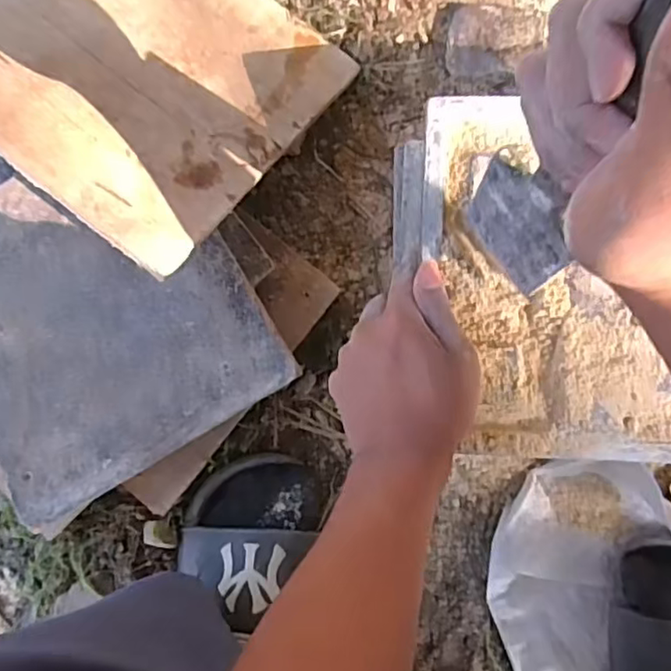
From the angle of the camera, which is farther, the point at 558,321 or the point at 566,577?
the point at 566,577

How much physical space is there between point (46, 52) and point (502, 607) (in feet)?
1.888

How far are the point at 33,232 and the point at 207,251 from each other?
13.5 cm

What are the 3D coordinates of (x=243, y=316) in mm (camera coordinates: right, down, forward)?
(-72, -15, 468)

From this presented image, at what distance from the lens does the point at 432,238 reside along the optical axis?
1.318 ft

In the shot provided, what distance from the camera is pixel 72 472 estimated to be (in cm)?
46.0

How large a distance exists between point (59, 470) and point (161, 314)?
0.144 metres

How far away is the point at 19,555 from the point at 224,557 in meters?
0.194

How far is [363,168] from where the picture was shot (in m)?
0.537

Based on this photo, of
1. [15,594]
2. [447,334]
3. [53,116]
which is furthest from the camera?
[15,594]

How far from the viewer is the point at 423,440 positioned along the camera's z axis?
1.203 feet

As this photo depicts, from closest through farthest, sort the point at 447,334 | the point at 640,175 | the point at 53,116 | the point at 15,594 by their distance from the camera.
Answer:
the point at 640,175 → the point at 447,334 → the point at 53,116 → the point at 15,594

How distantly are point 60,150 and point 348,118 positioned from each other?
240mm

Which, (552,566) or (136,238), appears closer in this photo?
(136,238)

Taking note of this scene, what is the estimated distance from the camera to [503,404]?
413 mm

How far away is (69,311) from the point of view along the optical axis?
46.4cm

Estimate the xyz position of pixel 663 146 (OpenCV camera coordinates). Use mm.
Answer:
(85, -49, 170)

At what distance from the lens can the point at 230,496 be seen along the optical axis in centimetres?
52.7

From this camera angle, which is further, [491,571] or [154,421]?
[491,571]

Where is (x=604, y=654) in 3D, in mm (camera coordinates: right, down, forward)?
(226, 270, 539)

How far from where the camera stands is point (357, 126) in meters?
0.536

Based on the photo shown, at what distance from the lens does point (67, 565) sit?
1.696 feet

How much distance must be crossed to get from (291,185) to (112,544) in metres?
0.348
